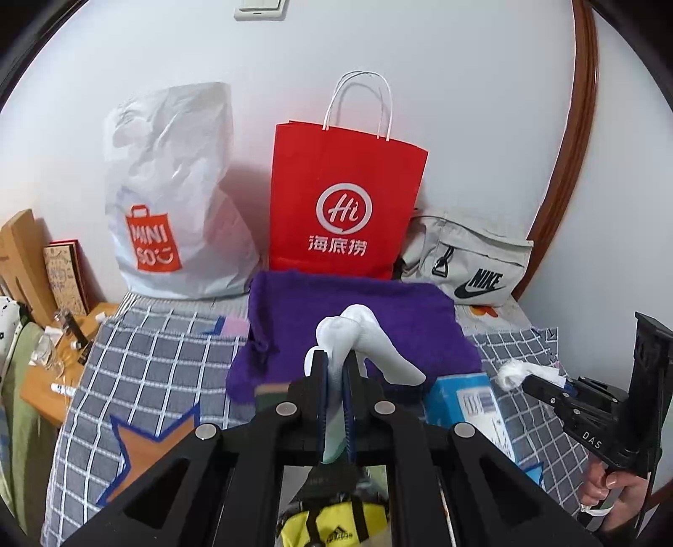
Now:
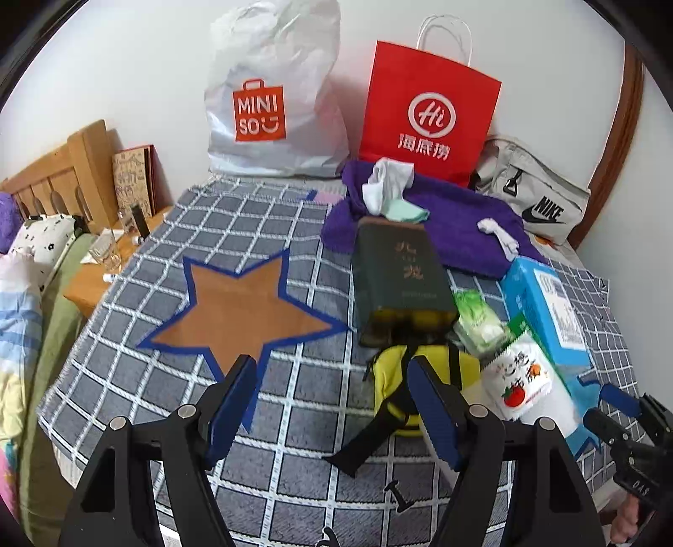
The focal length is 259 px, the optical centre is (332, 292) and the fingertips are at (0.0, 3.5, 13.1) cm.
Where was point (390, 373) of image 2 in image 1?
[295, 539]
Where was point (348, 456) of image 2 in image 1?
out of view
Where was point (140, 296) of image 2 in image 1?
[85, 456]
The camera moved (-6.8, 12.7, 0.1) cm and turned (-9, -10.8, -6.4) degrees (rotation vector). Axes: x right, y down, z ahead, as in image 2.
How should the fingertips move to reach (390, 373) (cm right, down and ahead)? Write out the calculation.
Match in image 1: (295, 539)
Lens distortion: too large to triangulate
Estimated depth ≈ 18.3 cm
Right of the camera ≈ 4.4 cm
Down from the camera ≈ 6.1 cm
From the fingertips = (right, down, depth) - fingertips = (4.4, 6.1, 18.3) - (0.0, 3.5, 13.1) = (4.4, 2.6, 5.2) cm
Between the fingers? no
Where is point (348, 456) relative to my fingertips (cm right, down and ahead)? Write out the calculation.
Match in image 1: out of view, so can't triangulate
Estimated depth ≈ 15.8 cm
Right of the camera ≈ 1.1 cm
Down from the camera ≈ 11.7 cm
From the fingertips = (right, down, depth) - fingertips = (1.1, 11.7, 15.8) - (0.0, 3.5, 13.1) = (1.1, 8.2, 2.7) cm
Between the fingers? no
